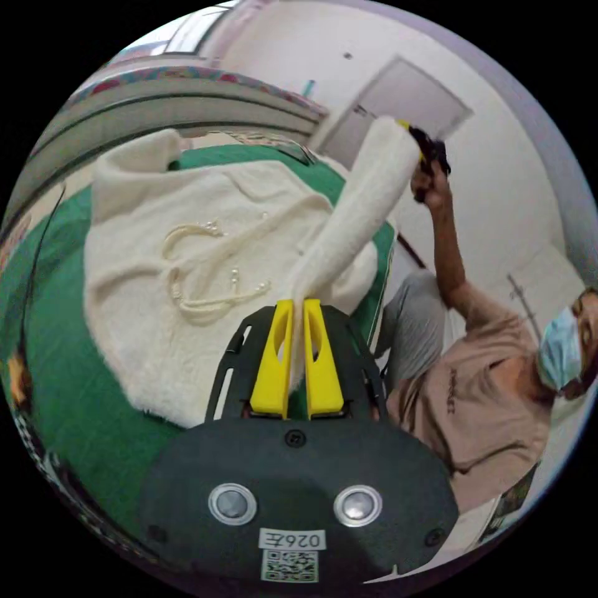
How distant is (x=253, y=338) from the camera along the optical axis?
0.089 metres

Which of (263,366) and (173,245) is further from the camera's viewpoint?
(173,245)

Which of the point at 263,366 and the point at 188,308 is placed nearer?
the point at 263,366

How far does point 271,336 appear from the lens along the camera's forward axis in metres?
0.092

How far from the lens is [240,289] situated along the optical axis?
0.742ft

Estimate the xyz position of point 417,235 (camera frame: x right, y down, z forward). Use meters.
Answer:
(1.552, -0.926, 1.946)

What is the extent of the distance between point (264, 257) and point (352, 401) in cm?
24.7

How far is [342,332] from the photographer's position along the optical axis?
95mm

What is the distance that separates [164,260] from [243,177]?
28.4 centimetres

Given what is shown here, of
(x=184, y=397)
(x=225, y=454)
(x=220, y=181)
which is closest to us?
(x=225, y=454)

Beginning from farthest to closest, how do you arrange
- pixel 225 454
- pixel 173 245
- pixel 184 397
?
pixel 173 245
pixel 184 397
pixel 225 454

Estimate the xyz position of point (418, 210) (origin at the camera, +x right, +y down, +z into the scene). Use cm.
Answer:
(146.5, -117.7, 172.1)

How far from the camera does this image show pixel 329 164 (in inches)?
29.55

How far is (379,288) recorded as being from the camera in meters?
0.387

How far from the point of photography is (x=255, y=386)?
6.8 centimetres

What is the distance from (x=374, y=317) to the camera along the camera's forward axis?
13.23 inches

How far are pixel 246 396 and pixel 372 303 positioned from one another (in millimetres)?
336

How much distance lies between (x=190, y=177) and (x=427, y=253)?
2.701 metres

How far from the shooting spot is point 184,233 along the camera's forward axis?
214mm

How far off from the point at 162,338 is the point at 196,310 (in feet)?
0.170

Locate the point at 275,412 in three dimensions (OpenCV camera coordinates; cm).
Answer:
(-1.0, 4.3, 6.2)

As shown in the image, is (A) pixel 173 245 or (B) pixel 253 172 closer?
(A) pixel 173 245
